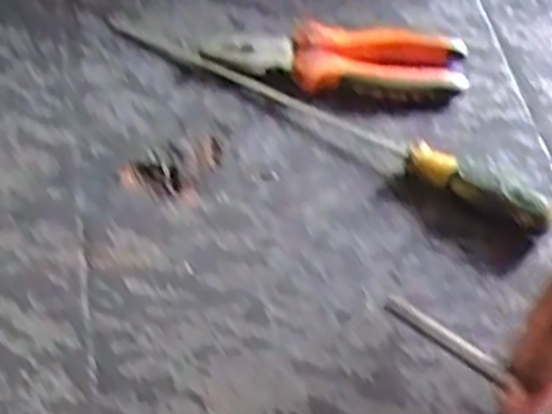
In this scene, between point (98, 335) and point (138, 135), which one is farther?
point (138, 135)

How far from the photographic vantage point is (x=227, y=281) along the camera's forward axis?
548 mm

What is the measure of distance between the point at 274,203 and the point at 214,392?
125 mm

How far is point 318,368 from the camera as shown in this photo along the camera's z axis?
20.21 inches

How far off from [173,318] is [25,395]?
88 mm

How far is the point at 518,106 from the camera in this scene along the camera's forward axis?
610 mm

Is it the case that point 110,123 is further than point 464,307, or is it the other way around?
point 110,123

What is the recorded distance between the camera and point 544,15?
0.655 meters

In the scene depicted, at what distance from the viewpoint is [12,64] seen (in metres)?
0.650

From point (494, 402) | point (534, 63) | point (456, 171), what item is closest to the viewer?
point (494, 402)

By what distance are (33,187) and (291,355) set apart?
0.658ft

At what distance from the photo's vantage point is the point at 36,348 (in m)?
0.530

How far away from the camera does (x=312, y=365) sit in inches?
20.23

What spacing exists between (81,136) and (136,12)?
0.105 meters

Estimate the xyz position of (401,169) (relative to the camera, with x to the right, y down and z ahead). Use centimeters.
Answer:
(8.0, -2.4, 59.5)

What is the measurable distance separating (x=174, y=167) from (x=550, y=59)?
10.44 inches

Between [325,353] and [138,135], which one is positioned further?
[138,135]

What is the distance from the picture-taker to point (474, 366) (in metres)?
0.493

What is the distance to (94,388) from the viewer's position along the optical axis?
51.7 centimetres

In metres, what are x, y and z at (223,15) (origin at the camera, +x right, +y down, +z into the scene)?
(-0.037, -0.135, 0.660)

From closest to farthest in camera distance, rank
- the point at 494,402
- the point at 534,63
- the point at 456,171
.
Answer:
the point at 494,402, the point at 456,171, the point at 534,63

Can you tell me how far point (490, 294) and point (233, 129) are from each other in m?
0.199

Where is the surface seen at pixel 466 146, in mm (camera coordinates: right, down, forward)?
(122, -39, 591)
